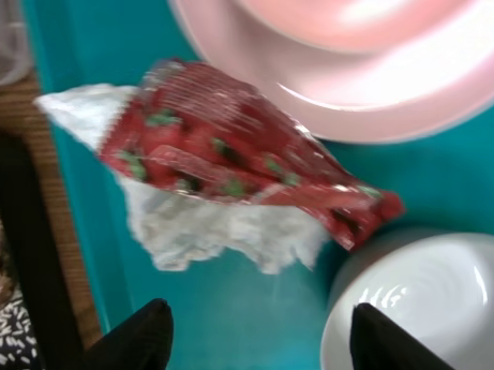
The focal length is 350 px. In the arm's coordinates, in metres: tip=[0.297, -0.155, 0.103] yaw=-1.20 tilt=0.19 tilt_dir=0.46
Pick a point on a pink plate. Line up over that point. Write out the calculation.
Pink plate: pixel (395, 94)
Going straight down, the gripper lands at: (263, 213)
Gap right in the image ≈ 0.065 m
Gap up in the image ≈ 0.060 m
Image right, in the arm's axes = (cos(yaw), sin(yaw)) = (cos(-1.20), sin(-1.20)) = (0.362, -0.932)
Image up, in the arm's axes = (-sin(yaw), cos(yaw)) = (0.932, 0.362)
Move = gap right × image right + gap up × image up = 0.065 × (0.362, -0.932) + 0.060 × (0.932, 0.362) = (0.079, -0.039) m
New position = tip + move = (0.297, -0.155) + (0.079, -0.039) = (0.376, -0.194) m
Length of the move = √(0.079² + (-0.039)²) = 0.088 m
Lined up already (within 0.02 m)? 0.088 ≥ 0.02, so no
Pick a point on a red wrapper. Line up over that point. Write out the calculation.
Red wrapper: pixel (200, 139)
Going straight down, the gripper lands at: (263, 213)
Gap right in the image ≈ -0.027 m
Gap up in the image ≈ 0.040 m
Image right, in the arm's axes = (cos(yaw), sin(yaw)) = (cos(-1.20), sin(-1.20)) = (0.362, -0.932)
Image up, in the arm's axes = (-sin(yaw), cos(yaw)) = (0.932, 0.362)
Move = gap right × image right + gap up × image up = -0.027 × (0.362, -0.932) + 0.040 × (0.932, 0.362) = (0.028, 0.040) m
New position = tip + move = (0.297, -0.155) + (0.028, 0.040) = (0.325, -0.115) m
Length of the move = √(0.028² + 0.040²) = 0.049 m
Lined up already (within 0.02 m)? 0.049 ≥ 0.02, so no
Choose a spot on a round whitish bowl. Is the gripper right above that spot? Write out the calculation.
Round whitish bowl: pixel (462, 287)
Going straight down, the gripper lands at: (263, 213)
Gap right in the image ≈ 0.121 m
Gap up in the image ≈ -0.050 m
Image right, in the arm's axes = (cos(yaw), sin(yaw)) = (cos(-1.20), sin(-1.20)) = (0.362, -0.932)
Image up, in the arm's axes = (-sin(yaw), cos(yaw)) = (0.932, 0.362)
Move = gap right × image right + gap up × image up = 0.121 × (0.362, -0.932) + (-0.050) × (0.932, 0.362) = (-0.003, -0.131) m
New position = tip + move = (0.297, -0.155) + (-0.003, -0.131) = (0.294, -0.286) m
Length of the move = √((-0.003)² + (-0.131)²) = 0.131 m
Lined up (within 0.02 m)? 0.131 ≥ 0.02, so no
